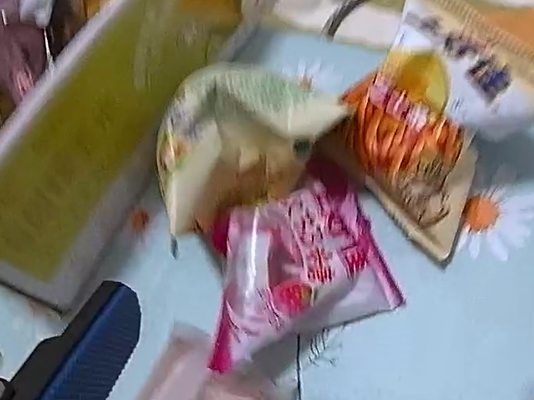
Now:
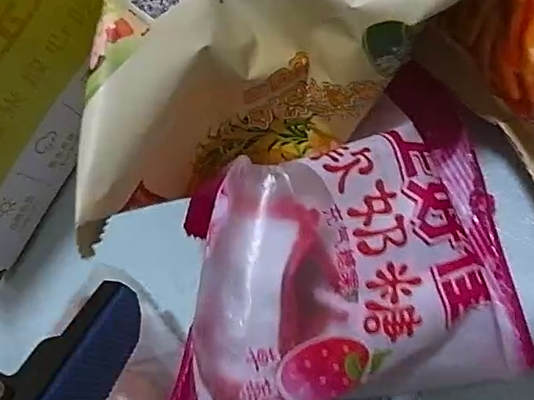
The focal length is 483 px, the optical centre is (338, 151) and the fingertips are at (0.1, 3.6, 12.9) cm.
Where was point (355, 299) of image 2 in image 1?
[302, 265]
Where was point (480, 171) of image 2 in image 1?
[358, 202]
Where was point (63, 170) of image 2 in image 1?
[107, 232]
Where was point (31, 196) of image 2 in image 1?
[88, 250]
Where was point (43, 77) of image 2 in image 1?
[103, 173]
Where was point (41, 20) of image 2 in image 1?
[104, 139]
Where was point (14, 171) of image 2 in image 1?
[83, 232]
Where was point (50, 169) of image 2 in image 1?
[99, 232]
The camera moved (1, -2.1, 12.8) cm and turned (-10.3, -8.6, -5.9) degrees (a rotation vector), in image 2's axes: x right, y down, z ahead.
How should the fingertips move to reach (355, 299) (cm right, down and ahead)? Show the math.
Same point in image 1: (302, 265)
Lens distortion: small
Without the rotation = (302, 265) rotated by (10.3, 8.6, 5.9) degrees = (368, 176)
Disparity in y = 176 - 299 = -123 px
Pixels from centre = 176 - 151 = 25 px
Depth = (focal length * move down - pixels from centre * move ahead) / disparity = (483 * (-2.1) - 25 * 12.8) / (-123) = (-1014.3 - 320) / (-123) = -1334.3 / (-123) = 10.8 cm
Right of the camera = (x - centre x) * depth / focal length = (355 - 338) * 10.8 / 483 = 0.4 cm
Down from the camera = (y - centre y) * depth / focal length = (299 - 151) * 10.8 / 483 = 3.3 cm
Offset = (right, down, depth) - fingertips = (0.4, 3.3, 10.8) - (0.1, 3.6, 12.9) = (0.3, -0.3, -2.1) cm
If I closed now, would that point be between the fingertips? yes
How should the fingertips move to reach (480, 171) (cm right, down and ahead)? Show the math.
Same point in image 1: (358, 202)
Lens distortion: too large to triangulate
Estimated depth: about 13.6 cm
Right of the camera = (x - centre x) * depth / focal length = (480 - 338) * 13.6 / 483 = 4.0 cm
Down from the camera = (y - centre y) * depth / focal length = (171 - 151) * 13.6 / 483 = 0.6 cm
Offset = (right, down, depth) - fingertips = (4.0, 0.6, 13.6) - (0.1, 3.6, 12.9) = (3.9, -3.0, 0.7) cm
If I closed now, would that point be between the fingertips? no
